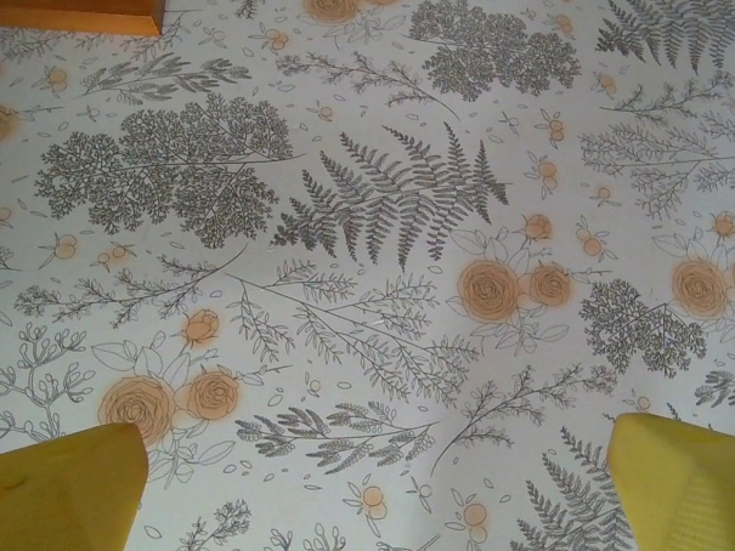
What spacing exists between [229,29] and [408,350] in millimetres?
252

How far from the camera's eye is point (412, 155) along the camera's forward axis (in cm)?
31.6

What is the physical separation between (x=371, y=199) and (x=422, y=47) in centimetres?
12.8

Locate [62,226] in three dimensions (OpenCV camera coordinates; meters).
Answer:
(-0.181, -0.029, 0.278)

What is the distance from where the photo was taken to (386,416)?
27.0 cm

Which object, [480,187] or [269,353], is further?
[480,187]

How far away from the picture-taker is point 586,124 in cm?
33.9

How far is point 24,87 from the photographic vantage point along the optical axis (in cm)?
29.8

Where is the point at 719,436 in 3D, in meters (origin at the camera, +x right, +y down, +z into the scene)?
(0.059, 0.027, 0.079)

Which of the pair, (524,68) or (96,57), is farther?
(524,68)

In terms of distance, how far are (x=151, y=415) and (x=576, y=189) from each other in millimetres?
302

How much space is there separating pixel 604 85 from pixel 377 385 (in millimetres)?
279

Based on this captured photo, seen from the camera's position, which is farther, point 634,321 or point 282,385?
point 634,321

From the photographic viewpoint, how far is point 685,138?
0.345m

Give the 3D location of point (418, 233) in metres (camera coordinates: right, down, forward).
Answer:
(0.033, -0.027, 0.302)

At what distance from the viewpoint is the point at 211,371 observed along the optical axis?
26.6cm

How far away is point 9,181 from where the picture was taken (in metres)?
0.281

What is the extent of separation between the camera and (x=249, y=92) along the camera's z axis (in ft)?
1.034

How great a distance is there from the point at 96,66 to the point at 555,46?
0.327 metres

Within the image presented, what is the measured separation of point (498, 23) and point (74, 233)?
329mm

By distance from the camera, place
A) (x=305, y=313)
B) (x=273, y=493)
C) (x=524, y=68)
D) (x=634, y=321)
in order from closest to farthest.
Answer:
(x=273, y=493), (x=305, y=313), (x=634, y=321), (x=524, y=68)

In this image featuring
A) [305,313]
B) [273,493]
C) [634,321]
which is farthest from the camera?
[634,321]

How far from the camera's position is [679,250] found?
32.0 centimetres
